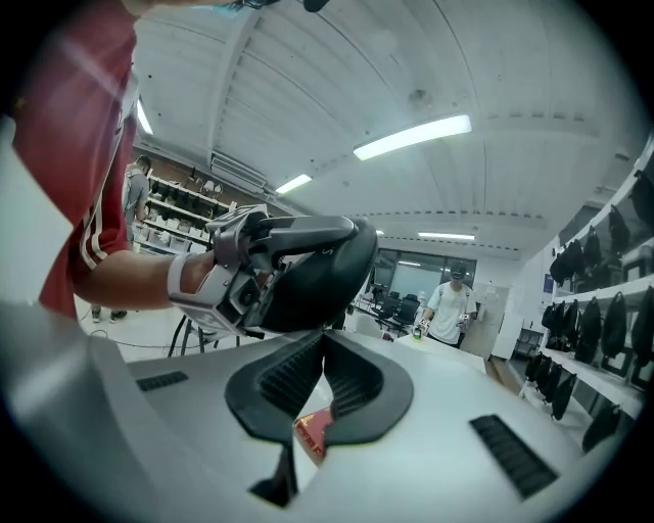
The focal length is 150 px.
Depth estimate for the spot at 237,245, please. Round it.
13 cm
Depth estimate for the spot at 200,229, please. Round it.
287 cm
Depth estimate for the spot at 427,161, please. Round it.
165 cm
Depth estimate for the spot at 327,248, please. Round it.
14 cm
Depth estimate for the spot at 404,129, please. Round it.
105 cm
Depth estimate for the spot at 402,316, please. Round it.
380 cm
